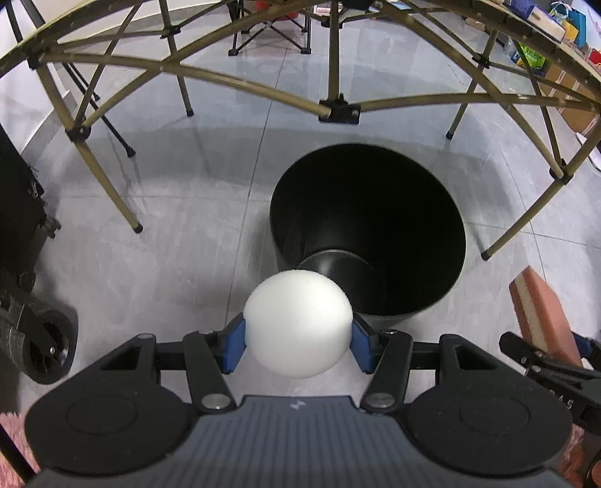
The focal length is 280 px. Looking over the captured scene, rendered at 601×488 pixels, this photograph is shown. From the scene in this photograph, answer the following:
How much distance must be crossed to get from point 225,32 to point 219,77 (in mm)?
53

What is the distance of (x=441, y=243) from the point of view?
0.313m

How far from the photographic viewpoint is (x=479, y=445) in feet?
0.123

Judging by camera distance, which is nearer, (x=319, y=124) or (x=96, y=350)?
(x=96, y=350)

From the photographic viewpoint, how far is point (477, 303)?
1.723 feet

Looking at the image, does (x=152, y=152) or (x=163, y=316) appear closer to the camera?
(x=163, y=316)

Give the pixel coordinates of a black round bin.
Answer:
[443,222]

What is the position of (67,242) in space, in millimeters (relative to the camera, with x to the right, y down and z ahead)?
(-622, -23, 560)

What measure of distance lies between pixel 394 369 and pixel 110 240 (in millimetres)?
693

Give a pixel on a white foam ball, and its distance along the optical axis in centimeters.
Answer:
(299, 323), 12.3 centimeters

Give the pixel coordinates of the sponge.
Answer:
[541,315]

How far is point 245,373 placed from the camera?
18.02 inches

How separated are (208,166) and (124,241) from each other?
0.280 metres

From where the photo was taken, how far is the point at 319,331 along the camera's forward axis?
4.84 inches

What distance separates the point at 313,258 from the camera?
0.547 metres

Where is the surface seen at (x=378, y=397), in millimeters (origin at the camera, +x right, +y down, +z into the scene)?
(20, 37, 61)

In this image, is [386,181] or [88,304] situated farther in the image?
[88,304]

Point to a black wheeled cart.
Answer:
[41, 349]

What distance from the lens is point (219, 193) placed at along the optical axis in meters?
0.627

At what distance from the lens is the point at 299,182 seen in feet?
1.098

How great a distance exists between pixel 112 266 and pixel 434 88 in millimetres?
1255
